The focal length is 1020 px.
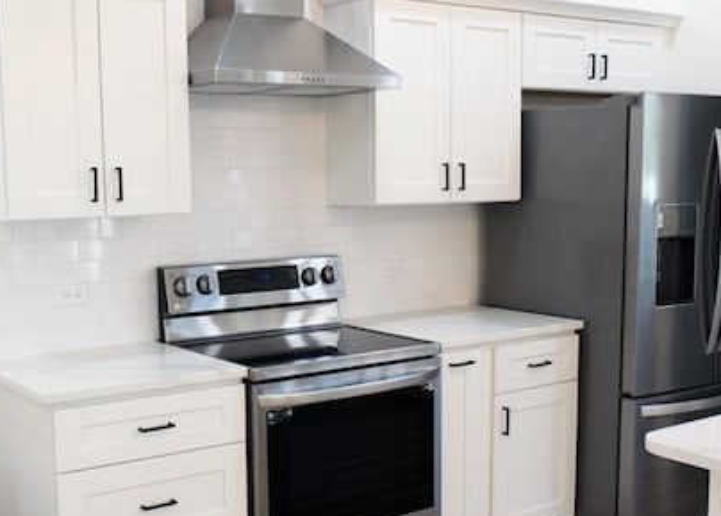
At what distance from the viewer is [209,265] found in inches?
147

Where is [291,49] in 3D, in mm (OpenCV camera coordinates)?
(-237, -717, 3527)

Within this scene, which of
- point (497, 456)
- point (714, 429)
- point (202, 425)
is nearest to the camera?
point (714, 429)

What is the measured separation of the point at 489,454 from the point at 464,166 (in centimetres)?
115

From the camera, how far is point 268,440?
3.23 m

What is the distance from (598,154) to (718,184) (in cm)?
51

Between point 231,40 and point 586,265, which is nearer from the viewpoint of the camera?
point 231,40

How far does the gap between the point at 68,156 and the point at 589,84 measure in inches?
95.8

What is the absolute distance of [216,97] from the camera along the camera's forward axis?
12.4ft

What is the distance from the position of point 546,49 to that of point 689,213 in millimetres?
922

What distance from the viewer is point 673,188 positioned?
4.00 metres

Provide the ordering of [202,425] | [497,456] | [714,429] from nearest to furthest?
1. [714,429]
2. [202,425]
3. [497,456]

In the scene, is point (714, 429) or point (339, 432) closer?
point (714, 429)

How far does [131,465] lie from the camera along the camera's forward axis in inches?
118

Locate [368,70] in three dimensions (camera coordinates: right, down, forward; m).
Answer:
(0.03, -0.66, 3.60)

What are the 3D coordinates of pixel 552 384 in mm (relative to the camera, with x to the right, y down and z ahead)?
(766, 507, 4091)

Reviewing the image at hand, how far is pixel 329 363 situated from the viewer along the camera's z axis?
11.0ft

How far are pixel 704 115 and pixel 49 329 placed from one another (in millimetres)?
2614

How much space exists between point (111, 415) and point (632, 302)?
6.79ft

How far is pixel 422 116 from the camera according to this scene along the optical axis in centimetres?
400

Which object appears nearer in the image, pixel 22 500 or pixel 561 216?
pixel 22 500

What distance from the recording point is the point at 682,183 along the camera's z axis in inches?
158

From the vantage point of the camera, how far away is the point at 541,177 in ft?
14.1
